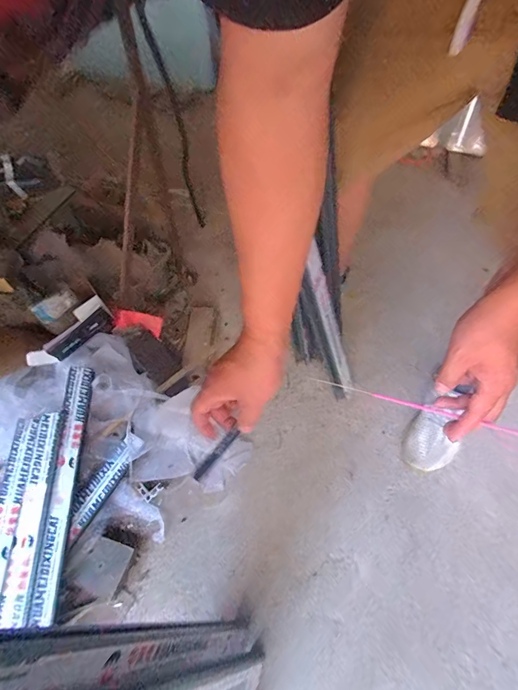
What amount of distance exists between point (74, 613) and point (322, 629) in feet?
1.543

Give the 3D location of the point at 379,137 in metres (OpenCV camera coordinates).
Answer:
(0.185, -0.320, 0.566)

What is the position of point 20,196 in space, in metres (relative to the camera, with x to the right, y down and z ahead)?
(-0.604, -0.377, 0.934)

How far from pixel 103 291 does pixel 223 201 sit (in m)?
0.495

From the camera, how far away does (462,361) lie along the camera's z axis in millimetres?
428

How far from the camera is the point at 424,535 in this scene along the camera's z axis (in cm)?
75.6

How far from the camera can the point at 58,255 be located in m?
1.122

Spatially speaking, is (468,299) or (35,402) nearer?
(35,402)

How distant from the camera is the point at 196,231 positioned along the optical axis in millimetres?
1213

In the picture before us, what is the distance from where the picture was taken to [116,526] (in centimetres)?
77.8

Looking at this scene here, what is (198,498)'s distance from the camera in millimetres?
821

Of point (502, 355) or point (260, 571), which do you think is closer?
point (502, 355)

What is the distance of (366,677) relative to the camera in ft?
2.173

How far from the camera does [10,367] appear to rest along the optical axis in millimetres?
1032

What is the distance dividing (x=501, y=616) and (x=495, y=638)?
0.040 meters

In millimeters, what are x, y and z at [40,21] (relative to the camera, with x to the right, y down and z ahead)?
(-421, -625, 709)

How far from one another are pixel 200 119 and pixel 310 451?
3.325 ft

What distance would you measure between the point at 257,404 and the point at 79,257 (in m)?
0.945

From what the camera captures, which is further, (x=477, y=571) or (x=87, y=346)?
(x=87, y=346)

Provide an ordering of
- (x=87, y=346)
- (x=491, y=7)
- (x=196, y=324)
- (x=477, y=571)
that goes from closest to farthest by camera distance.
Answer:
(x=491, y=7) → (x=477, y=571) → (x=87, y=346) → (x=196, y=324)

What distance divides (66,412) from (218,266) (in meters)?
0.660

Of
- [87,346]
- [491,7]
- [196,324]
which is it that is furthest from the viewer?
[196,324]

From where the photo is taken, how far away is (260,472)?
2.779 ft
